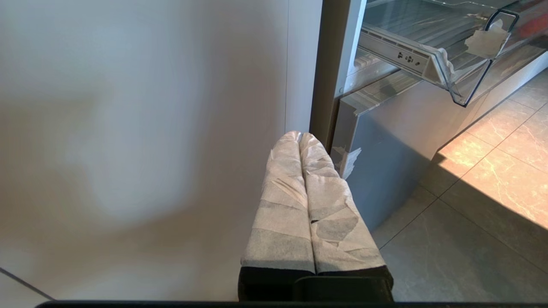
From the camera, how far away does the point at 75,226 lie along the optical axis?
40.4 cm

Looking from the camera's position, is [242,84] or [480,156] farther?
[480,156]

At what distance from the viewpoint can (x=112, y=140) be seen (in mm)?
331

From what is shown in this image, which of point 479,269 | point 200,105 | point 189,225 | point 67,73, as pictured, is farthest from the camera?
point 479,269

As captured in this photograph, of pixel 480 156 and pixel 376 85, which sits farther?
pixel 480 156

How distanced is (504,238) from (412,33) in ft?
3.474

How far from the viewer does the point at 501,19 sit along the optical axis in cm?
34.5

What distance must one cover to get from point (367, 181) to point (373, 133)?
203mm

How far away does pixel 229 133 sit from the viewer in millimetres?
436

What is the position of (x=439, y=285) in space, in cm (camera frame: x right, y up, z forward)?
(63.0, -47.9, 102.8)

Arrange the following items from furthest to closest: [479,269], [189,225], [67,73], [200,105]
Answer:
[479,269] > [189,225] > [200,105] > [67,73]

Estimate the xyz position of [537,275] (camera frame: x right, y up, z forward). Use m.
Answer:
(1.012, -0.451, 1.043)

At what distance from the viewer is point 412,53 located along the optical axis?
44.5 centimetres

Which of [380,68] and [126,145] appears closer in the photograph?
[126,145]

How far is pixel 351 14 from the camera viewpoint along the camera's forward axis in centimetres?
43.4

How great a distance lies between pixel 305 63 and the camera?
45.7 centimetres

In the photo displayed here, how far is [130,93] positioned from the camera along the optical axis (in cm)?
30.2

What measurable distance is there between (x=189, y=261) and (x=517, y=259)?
126.7cm

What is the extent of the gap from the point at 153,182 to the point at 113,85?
0.158 metres

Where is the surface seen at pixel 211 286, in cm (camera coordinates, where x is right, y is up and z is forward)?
(-16.1, -34.1, 72.8)

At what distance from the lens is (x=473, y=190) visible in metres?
1.305

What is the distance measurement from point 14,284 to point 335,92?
0.624 meters

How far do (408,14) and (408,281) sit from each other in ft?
3.013
